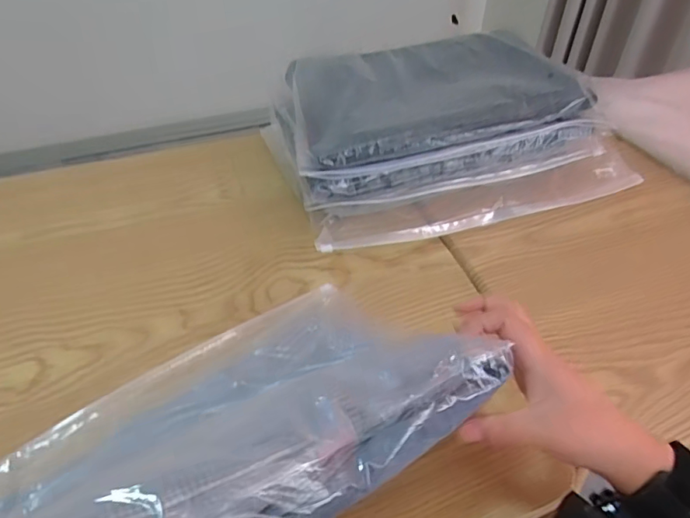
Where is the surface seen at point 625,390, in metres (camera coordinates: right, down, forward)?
(0.254, 0.119, 0.444)

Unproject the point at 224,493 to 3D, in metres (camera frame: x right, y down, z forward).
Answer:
(-0.055, 0.108, 0.236)

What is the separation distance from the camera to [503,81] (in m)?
0.61

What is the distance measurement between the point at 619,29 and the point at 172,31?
5.634ft

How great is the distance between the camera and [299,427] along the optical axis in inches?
10.45

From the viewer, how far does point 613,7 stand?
56.29 inches

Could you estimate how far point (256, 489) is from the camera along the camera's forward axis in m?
0.24

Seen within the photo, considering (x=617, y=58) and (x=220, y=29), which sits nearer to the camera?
(x=617, y=58)

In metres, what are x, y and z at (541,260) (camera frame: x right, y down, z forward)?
(0.225, 0.002, 0.564)

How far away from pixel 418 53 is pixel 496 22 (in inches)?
59.94

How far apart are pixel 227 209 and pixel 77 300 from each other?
19.1 centimetres

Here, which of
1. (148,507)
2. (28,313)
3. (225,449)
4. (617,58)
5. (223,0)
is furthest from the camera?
(223,0)

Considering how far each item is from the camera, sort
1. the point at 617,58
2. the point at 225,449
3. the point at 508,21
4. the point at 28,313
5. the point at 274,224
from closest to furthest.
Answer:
the point at 225,449
the point at 28,313
the point at 274,224
the point at 617,58
the point at 508,21

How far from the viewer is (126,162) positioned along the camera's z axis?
27.50 inches

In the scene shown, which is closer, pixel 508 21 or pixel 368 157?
pixel 368 157

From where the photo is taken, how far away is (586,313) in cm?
51.6

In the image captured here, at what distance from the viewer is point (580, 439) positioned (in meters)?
0.31

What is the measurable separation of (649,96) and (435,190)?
1.647 feet

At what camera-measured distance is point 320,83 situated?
0.63 m

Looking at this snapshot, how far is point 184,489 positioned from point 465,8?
2.33 m

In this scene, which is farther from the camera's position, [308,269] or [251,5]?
[251,5]

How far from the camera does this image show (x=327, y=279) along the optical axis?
0.54 metres

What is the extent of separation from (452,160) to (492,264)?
128 mm
